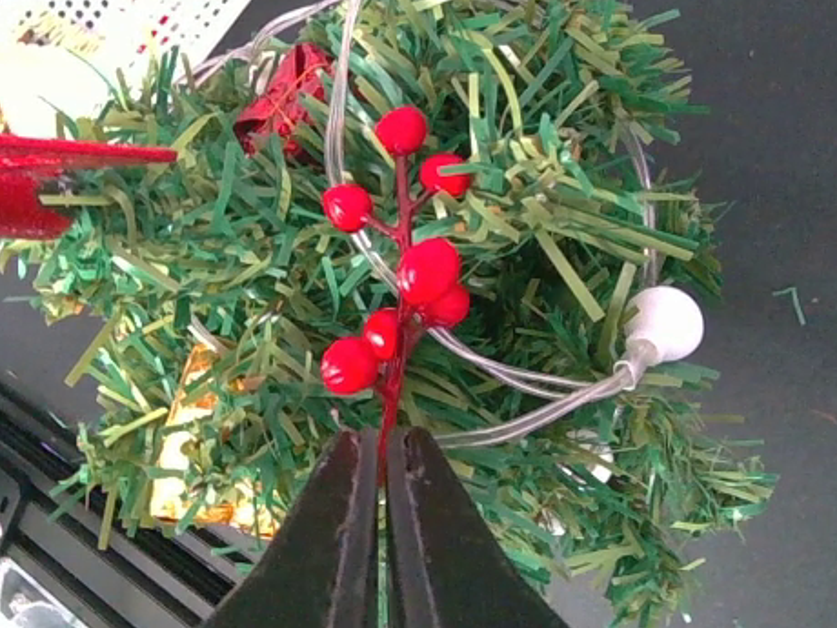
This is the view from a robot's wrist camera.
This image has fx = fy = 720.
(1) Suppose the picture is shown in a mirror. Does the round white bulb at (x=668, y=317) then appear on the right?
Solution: no
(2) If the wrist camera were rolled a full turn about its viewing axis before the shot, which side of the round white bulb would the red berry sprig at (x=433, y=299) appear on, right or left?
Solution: left
